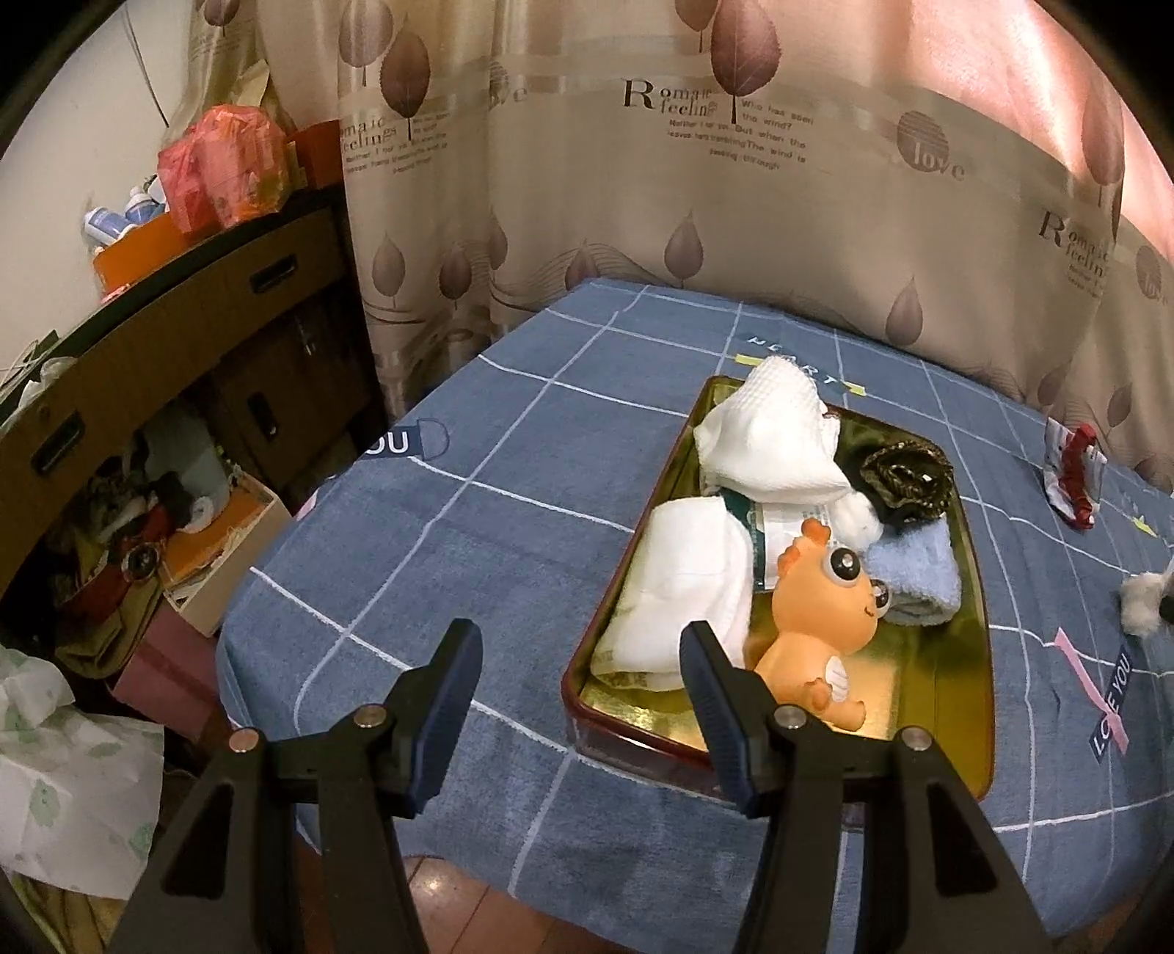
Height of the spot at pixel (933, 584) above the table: 0.04 m.
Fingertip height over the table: 0.07 m.
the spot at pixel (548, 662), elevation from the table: 0.00 m.
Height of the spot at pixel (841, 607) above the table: 0.06 m.
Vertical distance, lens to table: 0.19 m.
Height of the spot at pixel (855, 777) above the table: 0.11 m.
